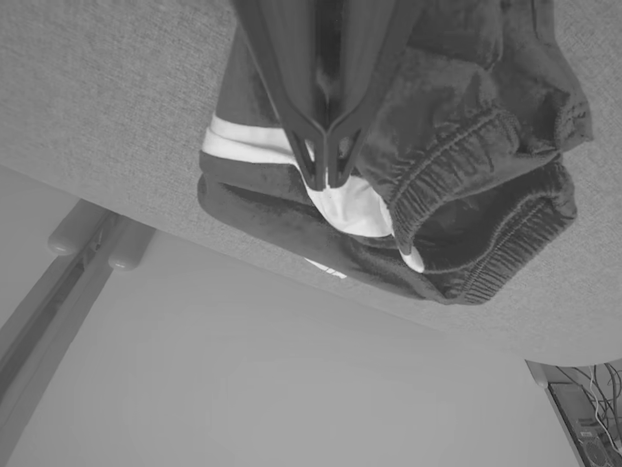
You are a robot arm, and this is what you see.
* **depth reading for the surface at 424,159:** 4.4in
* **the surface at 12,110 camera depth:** 6.0in
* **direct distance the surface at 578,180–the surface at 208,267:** 18.4in
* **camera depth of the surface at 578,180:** 7.6in
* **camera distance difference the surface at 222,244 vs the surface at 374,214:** 4.2in
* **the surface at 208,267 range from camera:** 20.1in
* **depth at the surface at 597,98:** 5.9in
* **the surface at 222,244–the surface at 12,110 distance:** 5.3in
